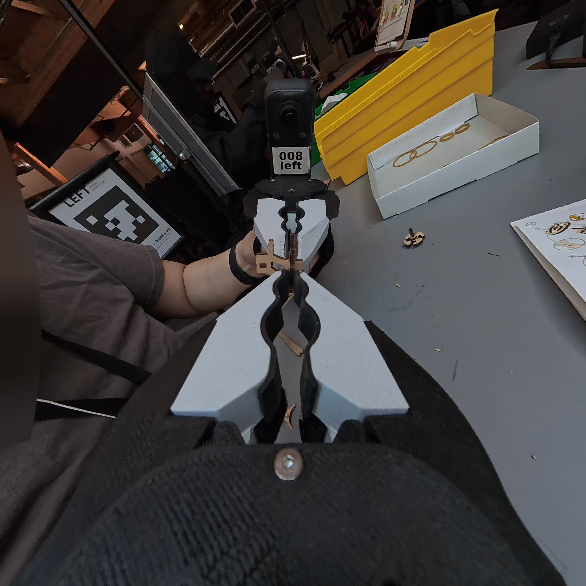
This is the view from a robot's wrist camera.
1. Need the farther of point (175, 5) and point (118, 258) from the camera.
Comparing how far point (175, 5) and point (118, 258) are from the camera, the farther is point (175, 5).
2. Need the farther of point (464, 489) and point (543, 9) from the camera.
Comparing how far point (464, 489) and point (543, 9) are from the camera, the farther is point (543, 9).
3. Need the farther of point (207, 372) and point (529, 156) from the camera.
Comparing how far point (207, 372) and point (529, 156) are from the camera, the farther is point (529, 156).
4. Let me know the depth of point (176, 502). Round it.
From the lens, point (176, 502) is about 5 cm away.
